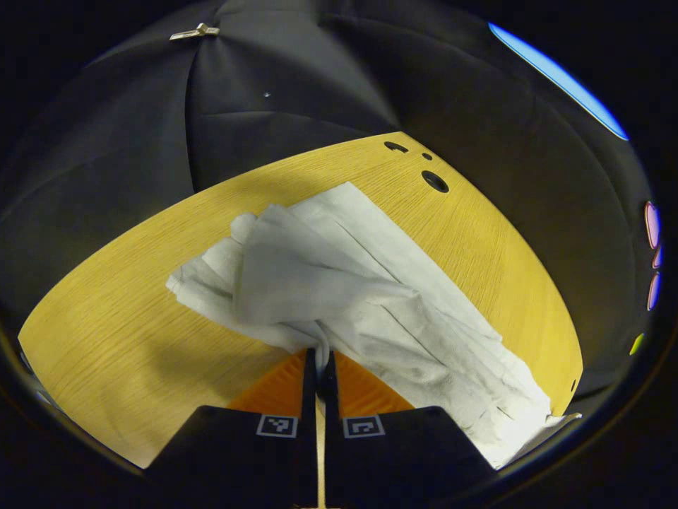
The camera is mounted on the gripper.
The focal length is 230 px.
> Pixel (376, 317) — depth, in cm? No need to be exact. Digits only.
16
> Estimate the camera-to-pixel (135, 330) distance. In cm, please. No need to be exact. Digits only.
10
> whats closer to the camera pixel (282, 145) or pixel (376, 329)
pixel (376, 329)
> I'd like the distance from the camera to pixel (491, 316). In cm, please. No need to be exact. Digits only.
22
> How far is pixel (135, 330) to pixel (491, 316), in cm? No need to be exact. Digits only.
35
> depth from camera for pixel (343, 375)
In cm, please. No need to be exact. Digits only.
10
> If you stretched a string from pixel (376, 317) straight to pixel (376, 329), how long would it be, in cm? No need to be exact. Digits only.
1
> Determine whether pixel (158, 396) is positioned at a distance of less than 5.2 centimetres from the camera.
No
